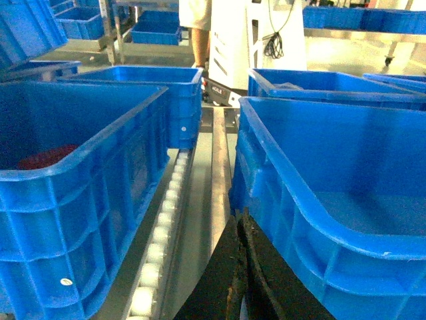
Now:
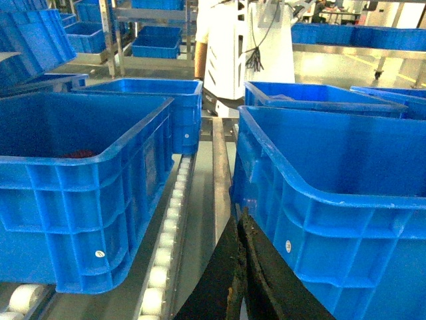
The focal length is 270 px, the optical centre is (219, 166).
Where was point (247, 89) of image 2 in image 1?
[250, 77]
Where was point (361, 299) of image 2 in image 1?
out of view
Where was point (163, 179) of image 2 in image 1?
[155, 179]
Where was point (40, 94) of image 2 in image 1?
[21, 83]
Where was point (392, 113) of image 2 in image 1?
[412, 103]
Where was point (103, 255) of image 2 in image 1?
[71, 283]
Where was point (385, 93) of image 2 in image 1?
[401, 80]
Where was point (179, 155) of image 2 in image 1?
[175, 150]
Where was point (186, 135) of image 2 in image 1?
[183, 128]
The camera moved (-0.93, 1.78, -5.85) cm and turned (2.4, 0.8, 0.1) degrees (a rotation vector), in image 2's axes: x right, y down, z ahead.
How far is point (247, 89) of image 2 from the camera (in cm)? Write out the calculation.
Match in image 1: (250, 77)
Lens distortion: small
With the camera's turn undone = (250, 77) rotated by (-2.4, -0.8, -0.1) degrees = (246, 89)
Disparity in x = 246 - 247 = -1 px, too small to triangulate
Depth ≈ 89.6 cm
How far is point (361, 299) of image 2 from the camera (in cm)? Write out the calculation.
Match in image 1: out of view, so can't triangulate
Depth ≈ 21.7 cm
